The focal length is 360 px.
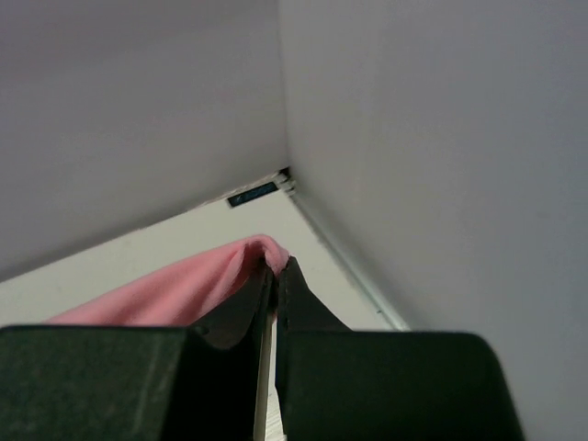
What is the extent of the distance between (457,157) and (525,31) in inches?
4.95

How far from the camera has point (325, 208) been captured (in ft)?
2.335

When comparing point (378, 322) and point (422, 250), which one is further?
point (378, 322)

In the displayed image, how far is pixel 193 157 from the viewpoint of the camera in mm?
676

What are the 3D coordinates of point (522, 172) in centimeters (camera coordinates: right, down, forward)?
(19.4, -4.6, 30.3)

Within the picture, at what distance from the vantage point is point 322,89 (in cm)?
54.8

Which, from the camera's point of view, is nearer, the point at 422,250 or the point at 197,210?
the point at 422,250

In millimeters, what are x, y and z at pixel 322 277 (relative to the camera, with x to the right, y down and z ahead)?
(49, 87, 613)

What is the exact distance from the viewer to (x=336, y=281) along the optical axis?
23.79 inches

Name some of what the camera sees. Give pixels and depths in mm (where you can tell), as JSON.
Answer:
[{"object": "blue label", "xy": [253, 193], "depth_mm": 759}, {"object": "cloth", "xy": [185, 286]}]

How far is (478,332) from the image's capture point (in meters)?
0.438

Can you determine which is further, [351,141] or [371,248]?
[371,248]

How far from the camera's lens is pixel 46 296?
24.39 inches

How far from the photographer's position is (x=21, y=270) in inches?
25.79

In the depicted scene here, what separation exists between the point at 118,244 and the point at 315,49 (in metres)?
0.500

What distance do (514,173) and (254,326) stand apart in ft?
1.024

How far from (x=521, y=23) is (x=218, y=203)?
59.3 cm

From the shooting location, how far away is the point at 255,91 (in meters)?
0.649
